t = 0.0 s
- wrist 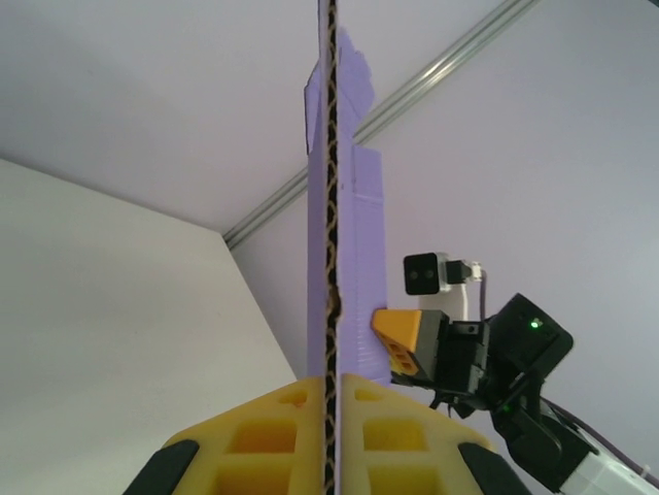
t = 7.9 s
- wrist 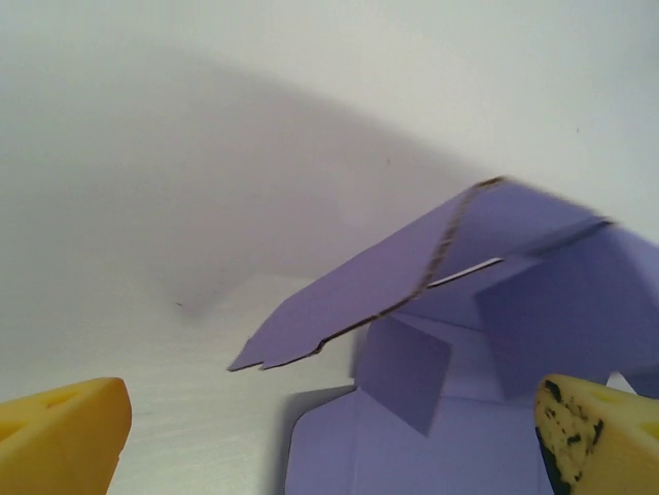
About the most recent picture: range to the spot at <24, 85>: 13.9 centimeters
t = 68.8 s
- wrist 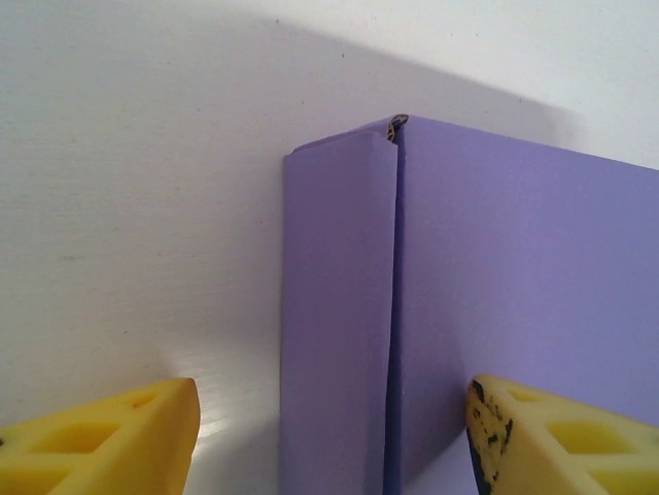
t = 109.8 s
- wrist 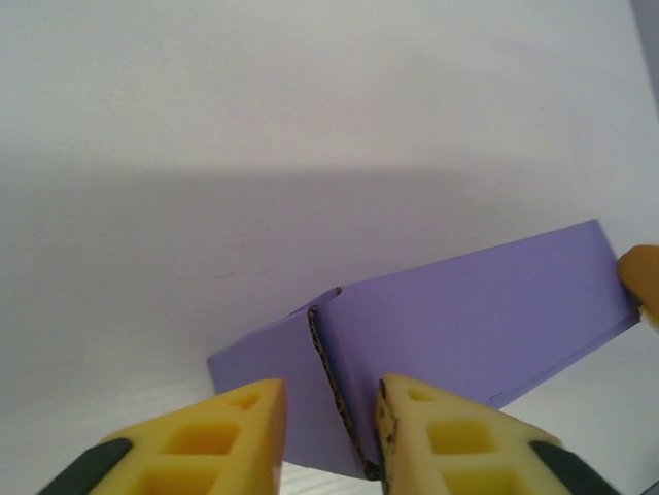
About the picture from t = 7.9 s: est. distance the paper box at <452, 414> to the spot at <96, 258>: 18.9 centimeters
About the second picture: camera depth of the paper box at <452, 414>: 21.8 centimeters
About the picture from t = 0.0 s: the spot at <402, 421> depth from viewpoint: 7.1 centimeters
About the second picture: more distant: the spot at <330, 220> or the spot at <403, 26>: the spot at <403, 26>
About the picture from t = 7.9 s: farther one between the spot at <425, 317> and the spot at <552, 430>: the spot at <425, 317>
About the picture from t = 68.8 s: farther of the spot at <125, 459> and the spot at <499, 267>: the spot at <499, 267>
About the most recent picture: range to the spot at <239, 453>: 6.1 centimeters
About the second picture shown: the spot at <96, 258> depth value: 14.2 centimeters
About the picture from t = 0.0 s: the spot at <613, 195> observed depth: 73.5 centimeters
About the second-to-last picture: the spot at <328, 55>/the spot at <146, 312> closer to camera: the spot at <146, 312>
